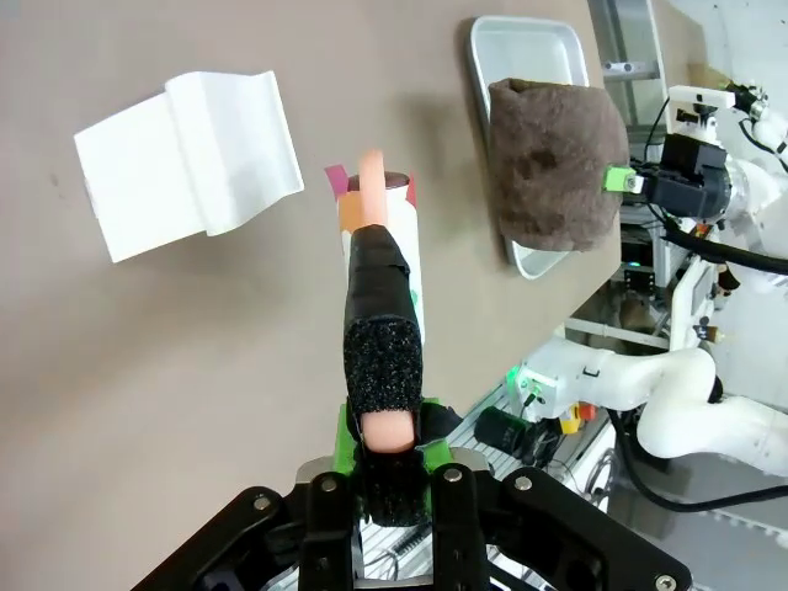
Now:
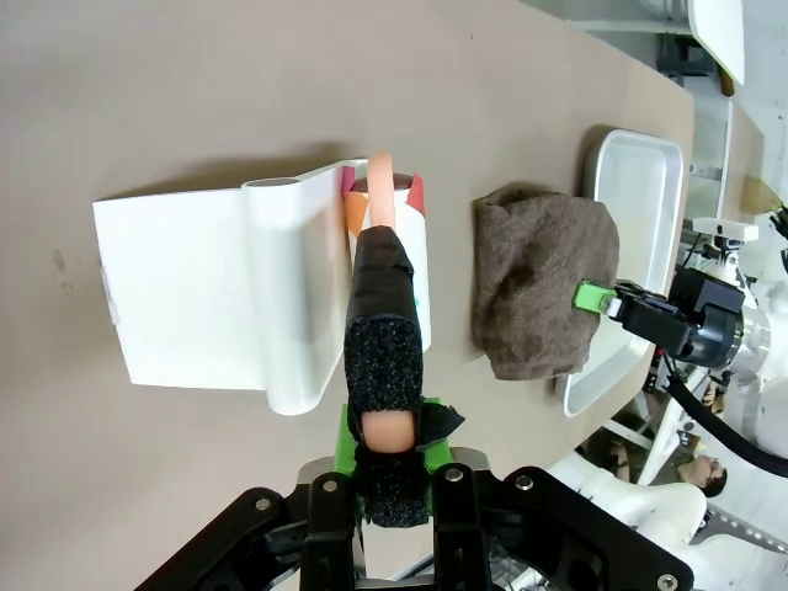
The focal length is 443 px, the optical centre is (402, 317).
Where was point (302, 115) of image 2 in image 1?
[204, 53]
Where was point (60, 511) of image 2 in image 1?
[71, 395]
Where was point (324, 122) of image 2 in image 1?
[222, 55]
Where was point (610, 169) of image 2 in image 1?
[497, 52]
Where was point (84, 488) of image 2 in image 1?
[89, 367]
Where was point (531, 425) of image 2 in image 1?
[497, 293]
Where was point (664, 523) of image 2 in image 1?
[676, 383]
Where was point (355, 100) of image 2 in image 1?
[241, 36]
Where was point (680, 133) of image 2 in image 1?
[574, 18]
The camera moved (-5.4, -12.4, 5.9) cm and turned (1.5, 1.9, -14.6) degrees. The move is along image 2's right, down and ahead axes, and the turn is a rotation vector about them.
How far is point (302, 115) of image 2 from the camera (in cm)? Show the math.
Same point in image 1: (204, 53)
Lens distortion: too large to triangulate
Estimated depth ≈ 23.4 cm
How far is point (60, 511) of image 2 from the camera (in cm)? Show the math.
Same point in image 1: (71, 395)
Lens distortion: too large to triangulate
Estimated depth ≈ 20.5 cm
